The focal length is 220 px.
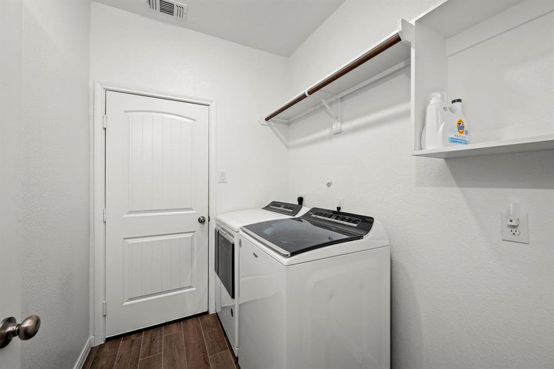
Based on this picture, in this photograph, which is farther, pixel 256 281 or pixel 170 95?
pixel 170 95

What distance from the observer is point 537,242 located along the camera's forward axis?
0.83m

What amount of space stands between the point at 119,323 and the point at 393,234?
220cm

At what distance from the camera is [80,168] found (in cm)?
154

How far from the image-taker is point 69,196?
137cm

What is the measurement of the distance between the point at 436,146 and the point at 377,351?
110 cm

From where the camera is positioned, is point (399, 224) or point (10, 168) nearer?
point (10, 168)

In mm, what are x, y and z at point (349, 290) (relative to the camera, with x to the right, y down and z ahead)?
(359, 525, 1094)

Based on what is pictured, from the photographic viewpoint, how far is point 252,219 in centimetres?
171

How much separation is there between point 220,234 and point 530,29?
2064 mm

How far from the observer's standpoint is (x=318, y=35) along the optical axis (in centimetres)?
202

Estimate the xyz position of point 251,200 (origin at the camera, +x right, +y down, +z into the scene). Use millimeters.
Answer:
(-272, 171, 2326)

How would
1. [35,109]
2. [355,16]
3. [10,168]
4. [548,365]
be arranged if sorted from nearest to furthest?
[10,168]
[548,365]
[35,109]
[355,16]

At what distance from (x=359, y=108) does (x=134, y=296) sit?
7.65 ft

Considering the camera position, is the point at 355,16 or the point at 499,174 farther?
the point at 355,16

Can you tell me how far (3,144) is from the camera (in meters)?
0.51

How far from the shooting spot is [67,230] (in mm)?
1329

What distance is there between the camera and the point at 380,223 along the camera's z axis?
1.28m

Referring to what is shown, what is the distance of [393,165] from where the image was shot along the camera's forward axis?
1342 mm

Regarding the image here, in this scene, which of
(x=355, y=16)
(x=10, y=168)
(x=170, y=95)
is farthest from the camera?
(x=170, y=95)

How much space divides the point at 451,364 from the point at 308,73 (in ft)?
7.57

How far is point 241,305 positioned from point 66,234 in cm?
113

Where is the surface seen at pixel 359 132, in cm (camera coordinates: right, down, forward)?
(59, -37, 157)
